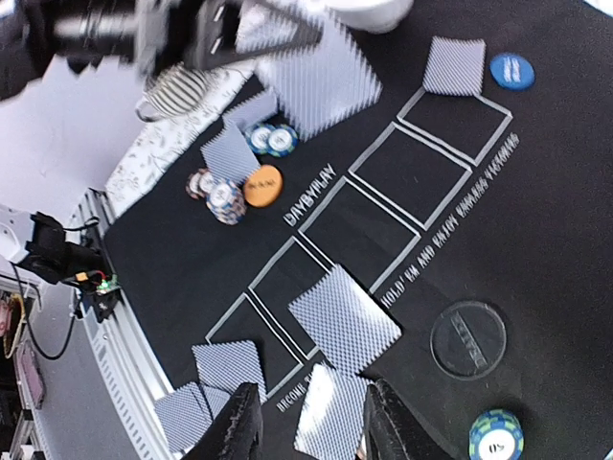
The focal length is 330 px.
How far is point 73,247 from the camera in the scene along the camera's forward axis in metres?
0.417

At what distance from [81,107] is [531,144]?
0.698 m

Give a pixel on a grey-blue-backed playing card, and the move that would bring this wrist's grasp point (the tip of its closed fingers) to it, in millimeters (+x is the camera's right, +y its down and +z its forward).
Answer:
[316,81], offset (4, -146, 102)

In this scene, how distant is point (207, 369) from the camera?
0.313m

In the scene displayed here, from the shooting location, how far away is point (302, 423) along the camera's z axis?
0.833 feet

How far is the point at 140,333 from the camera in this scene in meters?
0.381

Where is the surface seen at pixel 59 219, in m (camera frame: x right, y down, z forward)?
(-0.555, -0.018, 0.584)

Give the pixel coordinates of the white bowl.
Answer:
(369,10)

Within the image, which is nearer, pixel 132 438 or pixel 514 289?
pixel 514 289

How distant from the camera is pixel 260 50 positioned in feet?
0.589

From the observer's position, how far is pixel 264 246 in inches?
13.17

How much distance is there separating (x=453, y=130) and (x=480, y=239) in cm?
11.0

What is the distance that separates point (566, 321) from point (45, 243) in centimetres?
59.7

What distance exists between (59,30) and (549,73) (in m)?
0.441

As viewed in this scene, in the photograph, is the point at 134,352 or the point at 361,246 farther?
the point at 134,352

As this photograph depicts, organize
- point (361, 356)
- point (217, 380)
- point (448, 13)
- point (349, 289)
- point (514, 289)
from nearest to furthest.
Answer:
point (514, 289)
point (361, 356)
point (349, 289)
point (217, 380)
point (448, 13)

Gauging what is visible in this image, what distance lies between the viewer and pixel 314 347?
0.907ft

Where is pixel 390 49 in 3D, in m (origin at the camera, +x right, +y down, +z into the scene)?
(0.100, -0.218, 0.349)

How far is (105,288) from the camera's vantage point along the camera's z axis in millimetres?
421
